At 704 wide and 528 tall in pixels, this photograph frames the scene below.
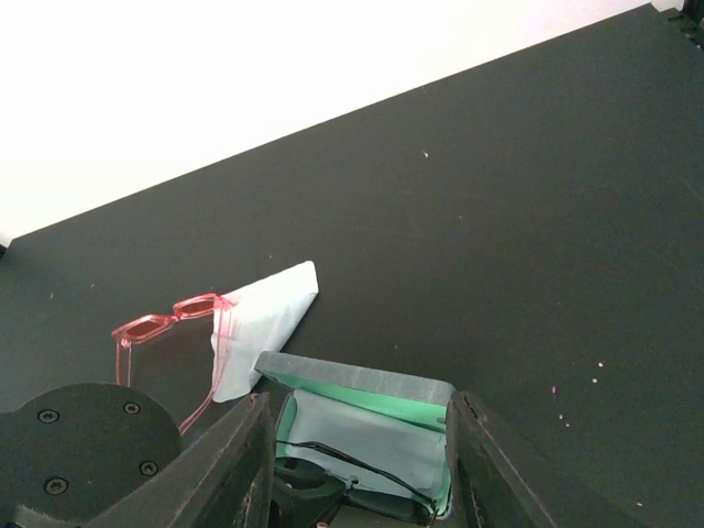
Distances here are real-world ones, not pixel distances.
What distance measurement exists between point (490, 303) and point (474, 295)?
0.016 metres

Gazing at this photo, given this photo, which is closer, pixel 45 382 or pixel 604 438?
pixel 604 438

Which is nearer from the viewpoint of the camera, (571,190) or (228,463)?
(228,463)

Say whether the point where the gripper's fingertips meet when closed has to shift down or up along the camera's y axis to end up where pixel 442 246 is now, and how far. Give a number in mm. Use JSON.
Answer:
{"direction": "up", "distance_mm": 52}

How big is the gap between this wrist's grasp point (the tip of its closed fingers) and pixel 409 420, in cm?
26.4

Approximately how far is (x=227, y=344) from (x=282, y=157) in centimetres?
29.4

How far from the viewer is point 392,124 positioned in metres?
0.581

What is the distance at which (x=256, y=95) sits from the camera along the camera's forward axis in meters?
0.602

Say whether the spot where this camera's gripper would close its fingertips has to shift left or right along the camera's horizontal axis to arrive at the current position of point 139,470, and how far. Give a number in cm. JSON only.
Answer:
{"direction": "left", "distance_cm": 7.1}

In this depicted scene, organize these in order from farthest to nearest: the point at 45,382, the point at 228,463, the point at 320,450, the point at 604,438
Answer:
the point at 45,382 > the point at 320,450 > the point at 604,438 > the point at 228,463

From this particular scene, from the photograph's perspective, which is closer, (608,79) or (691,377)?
(691,377)

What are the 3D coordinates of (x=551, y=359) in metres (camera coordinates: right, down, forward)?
(0.164, 0.076, 0.345)

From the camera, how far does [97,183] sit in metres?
0.713

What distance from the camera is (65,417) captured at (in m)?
0.143

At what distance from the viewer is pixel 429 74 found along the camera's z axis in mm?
589

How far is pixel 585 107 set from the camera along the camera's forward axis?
474 millimetres

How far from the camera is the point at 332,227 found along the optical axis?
0.517m

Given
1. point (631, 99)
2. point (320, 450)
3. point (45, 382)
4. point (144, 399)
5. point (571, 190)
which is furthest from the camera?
point (45, 382)

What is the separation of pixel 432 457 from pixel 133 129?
0.601 meters

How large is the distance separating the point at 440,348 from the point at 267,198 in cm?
32.8

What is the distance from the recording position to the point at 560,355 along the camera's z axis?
344mm

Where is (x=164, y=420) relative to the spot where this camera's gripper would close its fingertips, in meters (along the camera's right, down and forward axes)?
(-0.071, 0.025, 0.064)

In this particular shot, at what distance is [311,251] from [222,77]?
0.278m

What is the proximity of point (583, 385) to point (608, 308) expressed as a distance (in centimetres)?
7.0

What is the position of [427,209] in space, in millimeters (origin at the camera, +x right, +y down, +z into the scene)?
(89, -62, 479)

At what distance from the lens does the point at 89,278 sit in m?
0.648

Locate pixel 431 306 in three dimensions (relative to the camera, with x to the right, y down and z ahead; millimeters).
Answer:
(80, 39, 411)
